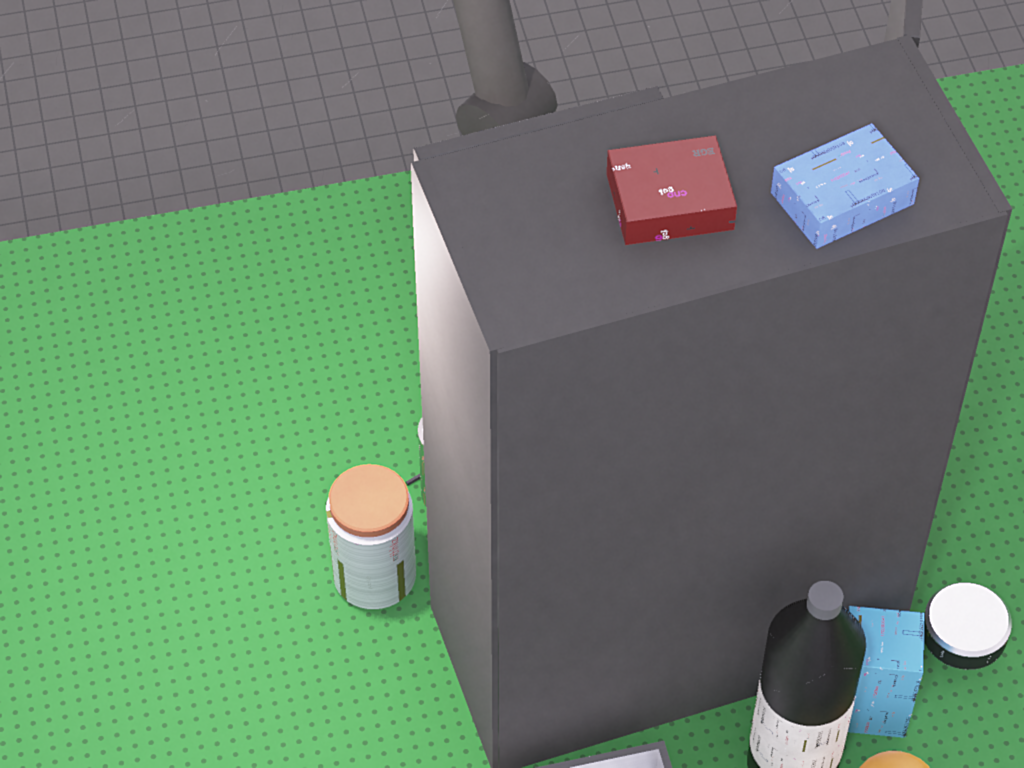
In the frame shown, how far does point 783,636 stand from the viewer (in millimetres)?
2237

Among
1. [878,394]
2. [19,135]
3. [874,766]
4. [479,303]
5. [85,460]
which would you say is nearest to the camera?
[479,303]

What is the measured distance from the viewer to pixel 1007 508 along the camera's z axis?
2.618 metres

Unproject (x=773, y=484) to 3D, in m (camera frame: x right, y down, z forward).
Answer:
(0.224, 0.086, 2.174)

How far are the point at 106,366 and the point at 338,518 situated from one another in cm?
41.8

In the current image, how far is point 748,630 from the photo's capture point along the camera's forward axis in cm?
237.4

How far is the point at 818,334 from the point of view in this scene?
2010 mm

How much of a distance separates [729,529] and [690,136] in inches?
15.06

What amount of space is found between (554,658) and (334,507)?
0.943 feet

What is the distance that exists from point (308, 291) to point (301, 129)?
4.092ft

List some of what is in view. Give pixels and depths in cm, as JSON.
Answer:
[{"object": "bottle", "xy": [807, 683], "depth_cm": 223.4}, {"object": "box", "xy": [888, 671], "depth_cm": 236.3}]

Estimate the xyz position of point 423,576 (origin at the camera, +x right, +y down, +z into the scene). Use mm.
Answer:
(-89, 194, 2568)

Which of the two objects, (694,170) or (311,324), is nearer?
(694,170)

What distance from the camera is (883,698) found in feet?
7.891

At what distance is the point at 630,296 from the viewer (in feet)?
6.286

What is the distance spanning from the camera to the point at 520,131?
2012 mm

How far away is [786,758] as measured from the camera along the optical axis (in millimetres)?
2354

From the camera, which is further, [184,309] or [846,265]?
[184,309]
